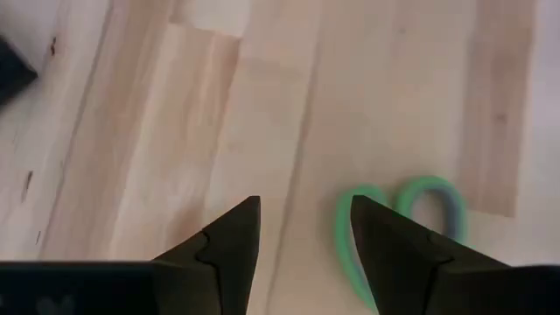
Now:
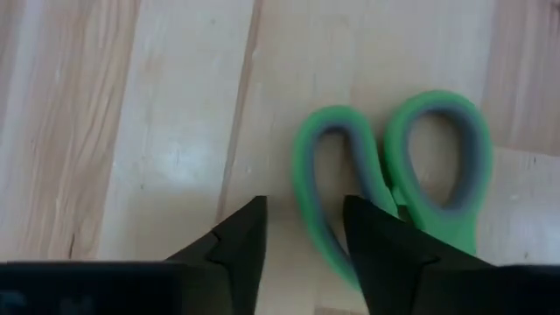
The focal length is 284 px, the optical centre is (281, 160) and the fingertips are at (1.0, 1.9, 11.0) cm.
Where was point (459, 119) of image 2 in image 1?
[445, 196]
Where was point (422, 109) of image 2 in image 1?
[421, 188]
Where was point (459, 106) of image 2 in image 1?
[445, 187]
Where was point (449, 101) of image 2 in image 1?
[438, 183]
